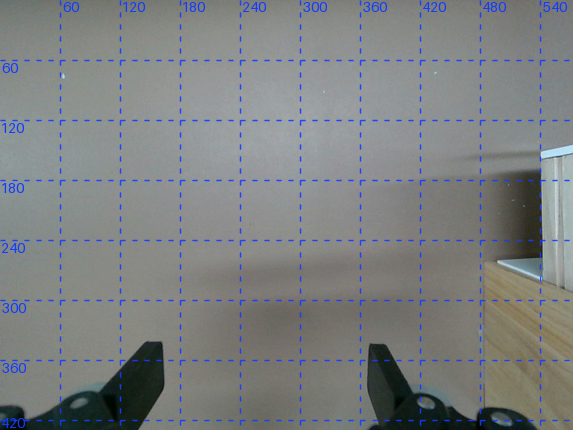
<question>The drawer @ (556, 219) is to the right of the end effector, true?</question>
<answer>yes</answer>
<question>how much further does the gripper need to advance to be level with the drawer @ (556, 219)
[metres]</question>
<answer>about 0.245 meters</answer>
